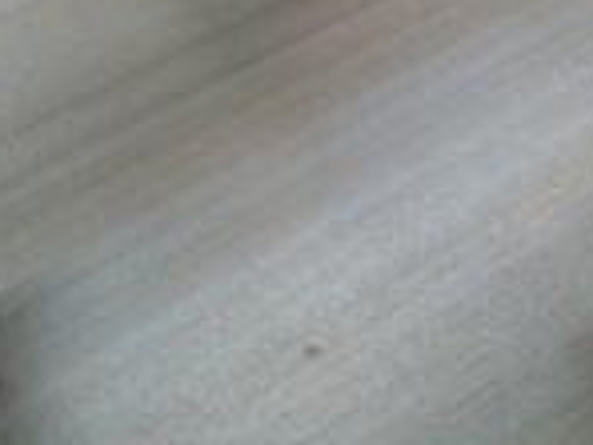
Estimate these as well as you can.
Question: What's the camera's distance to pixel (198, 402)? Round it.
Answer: 10 centimetres

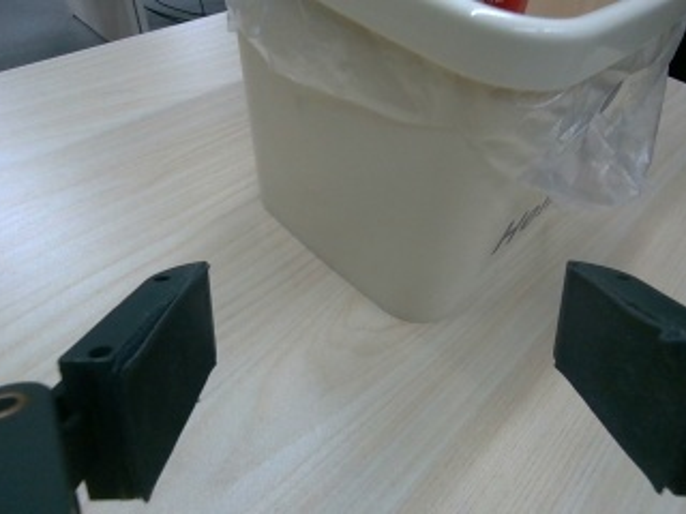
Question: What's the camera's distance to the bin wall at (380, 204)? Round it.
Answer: 19 centimetres

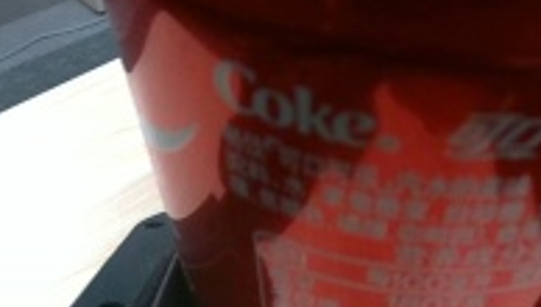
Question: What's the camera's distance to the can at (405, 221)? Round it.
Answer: 5 centimetres

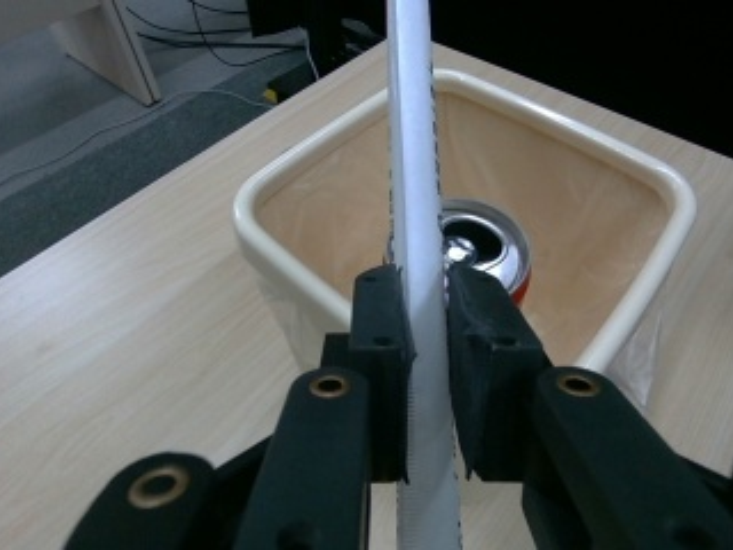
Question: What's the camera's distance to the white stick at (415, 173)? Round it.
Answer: 13 centimetres

